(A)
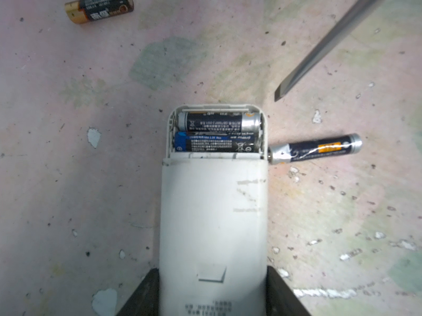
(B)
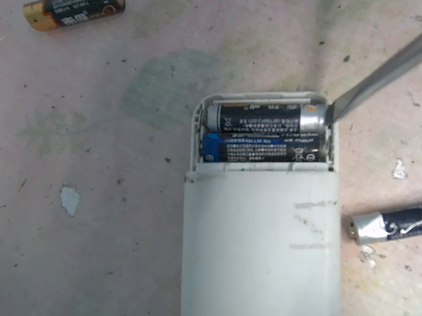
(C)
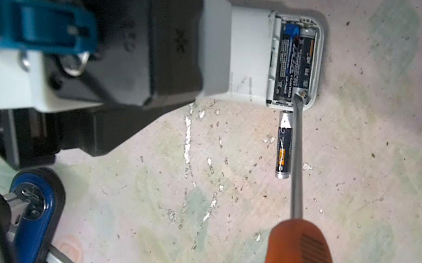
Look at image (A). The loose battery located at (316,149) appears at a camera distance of 9.2 cm.
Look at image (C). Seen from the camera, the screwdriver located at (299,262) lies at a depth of 8.3 cm.
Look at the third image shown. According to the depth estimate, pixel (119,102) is 8.3 cm from the camera.
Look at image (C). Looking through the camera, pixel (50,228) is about 28.7 cm away.
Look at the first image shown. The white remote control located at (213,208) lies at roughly 8.1 cm from the camera.
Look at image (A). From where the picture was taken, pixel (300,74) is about 10.0 cm away.
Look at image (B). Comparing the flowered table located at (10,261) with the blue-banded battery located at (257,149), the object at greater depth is the flowered table.
